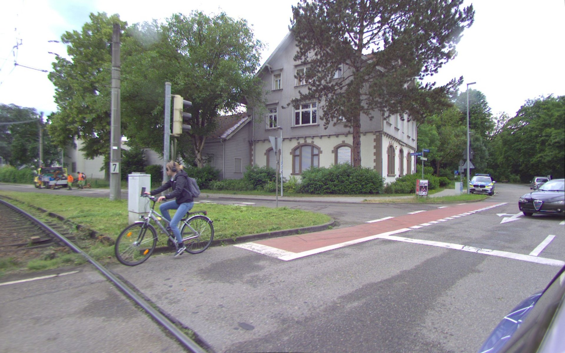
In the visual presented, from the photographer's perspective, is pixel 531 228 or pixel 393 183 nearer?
pixel 531 228

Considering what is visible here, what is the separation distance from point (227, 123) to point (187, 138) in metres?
4.15

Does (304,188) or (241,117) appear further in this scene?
(241,117)

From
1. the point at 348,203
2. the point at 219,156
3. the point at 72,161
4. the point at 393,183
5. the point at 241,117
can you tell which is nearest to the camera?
the point at 348,203

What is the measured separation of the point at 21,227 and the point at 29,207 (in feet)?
20.3

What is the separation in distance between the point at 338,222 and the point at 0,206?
17.0 meters

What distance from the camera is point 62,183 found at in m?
32.4

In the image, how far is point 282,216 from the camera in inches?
365

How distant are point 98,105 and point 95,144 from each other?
2002 centimetres

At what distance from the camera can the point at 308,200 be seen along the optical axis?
17.0 meters

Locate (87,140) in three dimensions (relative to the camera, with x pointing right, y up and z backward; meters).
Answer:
(-26.88, 4.39, -41.11)

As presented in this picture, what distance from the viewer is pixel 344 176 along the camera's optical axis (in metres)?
20.0

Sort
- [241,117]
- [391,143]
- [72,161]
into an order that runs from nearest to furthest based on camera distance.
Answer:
[391,143]
[241,117]
[72,161]

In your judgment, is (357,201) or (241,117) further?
(241,117)

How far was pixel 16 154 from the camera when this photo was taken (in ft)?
158

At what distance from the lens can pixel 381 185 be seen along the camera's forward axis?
20426 millimetres

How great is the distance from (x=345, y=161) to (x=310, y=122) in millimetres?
6491

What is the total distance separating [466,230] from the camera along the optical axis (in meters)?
7.84

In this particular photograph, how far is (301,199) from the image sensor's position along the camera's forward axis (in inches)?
690

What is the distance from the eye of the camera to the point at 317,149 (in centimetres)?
2597

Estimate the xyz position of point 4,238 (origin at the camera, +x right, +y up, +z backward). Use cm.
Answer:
(-724, -166, -772)

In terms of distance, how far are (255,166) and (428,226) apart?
1689cm

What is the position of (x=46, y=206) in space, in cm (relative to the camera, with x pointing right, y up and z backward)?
(-1081, -147, -1360)
